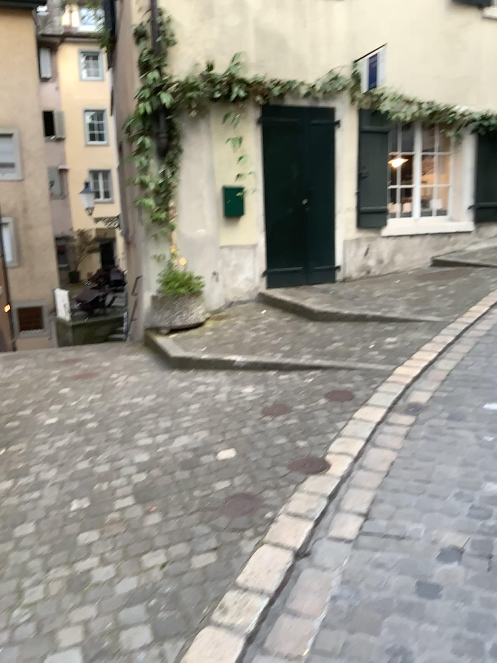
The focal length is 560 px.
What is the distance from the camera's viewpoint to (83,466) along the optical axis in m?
3.05

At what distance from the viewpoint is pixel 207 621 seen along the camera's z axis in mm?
1831

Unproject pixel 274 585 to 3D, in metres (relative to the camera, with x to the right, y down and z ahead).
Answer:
(0.09, 0.92, 2.00)

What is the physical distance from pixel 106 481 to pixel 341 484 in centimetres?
119

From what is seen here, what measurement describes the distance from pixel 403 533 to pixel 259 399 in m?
1.74

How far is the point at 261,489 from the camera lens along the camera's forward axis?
2594 mm

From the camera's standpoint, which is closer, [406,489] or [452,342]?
[406,489]

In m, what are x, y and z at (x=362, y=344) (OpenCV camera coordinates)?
(0.97, 0.13, 4.76)

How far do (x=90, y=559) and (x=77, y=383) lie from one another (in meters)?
2.81

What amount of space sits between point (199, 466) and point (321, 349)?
2175 millimetres

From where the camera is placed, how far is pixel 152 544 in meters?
2.27

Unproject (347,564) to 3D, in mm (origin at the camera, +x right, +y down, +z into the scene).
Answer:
(369, 890, 2104)

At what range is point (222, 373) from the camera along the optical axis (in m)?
4.66

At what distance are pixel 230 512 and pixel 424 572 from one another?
32.7 inches

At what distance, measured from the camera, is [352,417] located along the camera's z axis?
336 centimetres

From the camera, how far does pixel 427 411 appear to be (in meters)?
3.39

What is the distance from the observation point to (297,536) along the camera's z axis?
224 centimetres

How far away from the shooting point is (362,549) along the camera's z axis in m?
2.18

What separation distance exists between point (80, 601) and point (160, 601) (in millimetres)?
298
